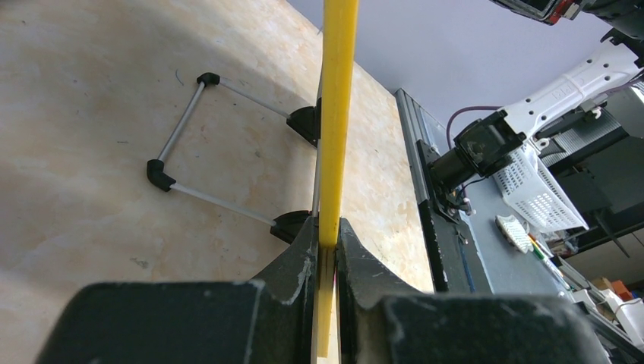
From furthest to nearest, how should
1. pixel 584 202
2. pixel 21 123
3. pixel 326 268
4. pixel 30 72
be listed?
pixel 584 202, pixel 30 72, pixel 21 123, pixel 326 268

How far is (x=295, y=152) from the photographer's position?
36.2 cm

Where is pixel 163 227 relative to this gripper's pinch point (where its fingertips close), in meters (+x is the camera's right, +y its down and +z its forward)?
(-0.107, 0.011, 0.063)

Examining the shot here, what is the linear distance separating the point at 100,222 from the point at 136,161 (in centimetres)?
5.3

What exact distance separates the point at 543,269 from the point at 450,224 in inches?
15.69

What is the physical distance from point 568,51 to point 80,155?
922mm

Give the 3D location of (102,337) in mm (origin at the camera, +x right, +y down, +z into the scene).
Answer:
(-21, 15, 31)

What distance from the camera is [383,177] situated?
47.9cm

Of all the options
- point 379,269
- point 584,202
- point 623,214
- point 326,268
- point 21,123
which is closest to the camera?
point 379,269

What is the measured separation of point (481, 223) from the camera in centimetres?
64.0

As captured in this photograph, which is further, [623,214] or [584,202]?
[584,202]

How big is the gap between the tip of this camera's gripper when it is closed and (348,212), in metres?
0.220

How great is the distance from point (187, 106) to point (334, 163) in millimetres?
245

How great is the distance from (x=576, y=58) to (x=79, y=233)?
3.143 ft

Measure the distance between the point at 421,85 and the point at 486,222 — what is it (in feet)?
1.203

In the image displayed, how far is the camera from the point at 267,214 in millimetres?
283

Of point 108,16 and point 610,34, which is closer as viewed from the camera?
point 108,16

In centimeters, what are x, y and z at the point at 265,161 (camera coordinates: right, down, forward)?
(-6.0, -1.9, 31.9)

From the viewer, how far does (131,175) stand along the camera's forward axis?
0.217 m

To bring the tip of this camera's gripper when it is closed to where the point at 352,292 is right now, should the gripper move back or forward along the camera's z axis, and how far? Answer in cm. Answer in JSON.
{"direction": "back", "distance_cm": 7.1}

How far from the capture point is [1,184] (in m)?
0.167

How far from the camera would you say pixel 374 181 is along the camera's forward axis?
17.84 inches

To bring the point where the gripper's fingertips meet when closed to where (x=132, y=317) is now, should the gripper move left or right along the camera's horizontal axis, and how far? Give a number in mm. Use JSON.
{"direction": "left", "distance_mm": 19}

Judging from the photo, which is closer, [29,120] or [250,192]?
[29,120]

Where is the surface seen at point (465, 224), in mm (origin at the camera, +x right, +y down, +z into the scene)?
(244, 74, 576)

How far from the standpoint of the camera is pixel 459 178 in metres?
0.562

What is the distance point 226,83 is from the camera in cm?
34.7
